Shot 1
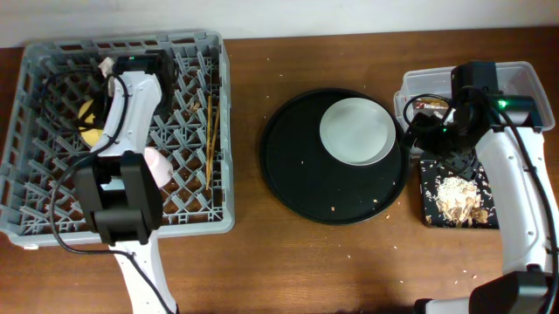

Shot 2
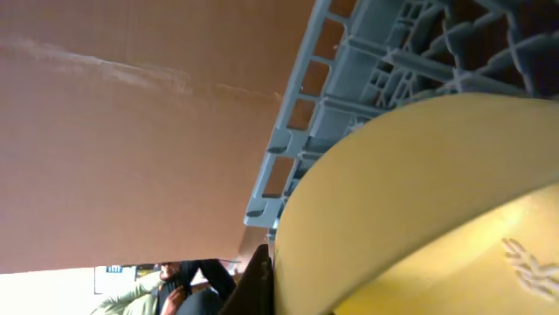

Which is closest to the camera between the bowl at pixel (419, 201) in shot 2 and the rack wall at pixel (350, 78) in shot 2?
The bowl
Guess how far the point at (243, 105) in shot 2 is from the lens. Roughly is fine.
477mm
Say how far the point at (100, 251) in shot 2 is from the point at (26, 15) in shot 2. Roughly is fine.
397mm
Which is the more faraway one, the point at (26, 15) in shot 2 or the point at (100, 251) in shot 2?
The point at (100, 251) in shot 2
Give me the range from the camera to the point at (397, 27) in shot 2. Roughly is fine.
292mm
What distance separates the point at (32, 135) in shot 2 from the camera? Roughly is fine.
388mm
